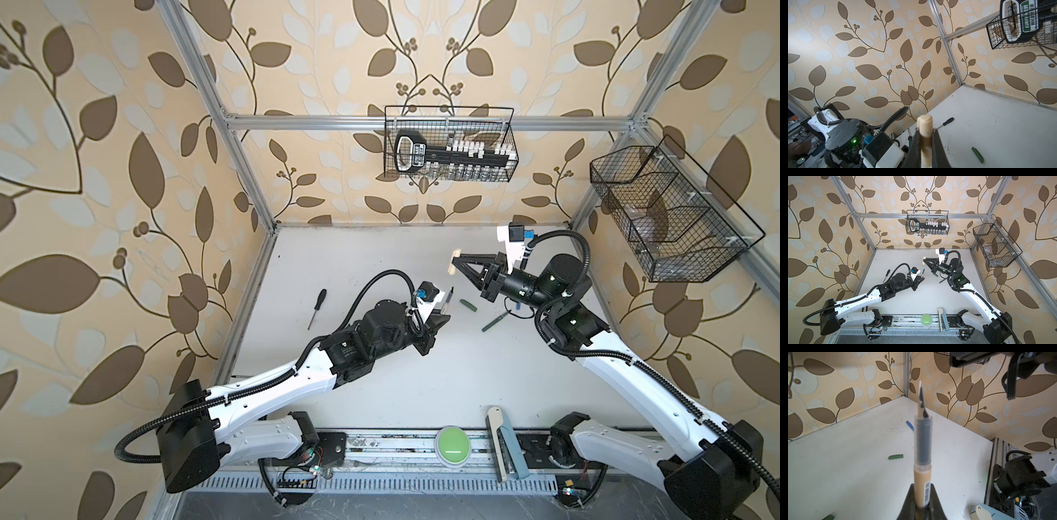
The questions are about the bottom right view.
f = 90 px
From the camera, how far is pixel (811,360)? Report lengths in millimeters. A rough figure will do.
I'd estimate 343 mm.
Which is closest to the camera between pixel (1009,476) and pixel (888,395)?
That's pixel (1009,476).
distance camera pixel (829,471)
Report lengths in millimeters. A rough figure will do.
318 mm or so.
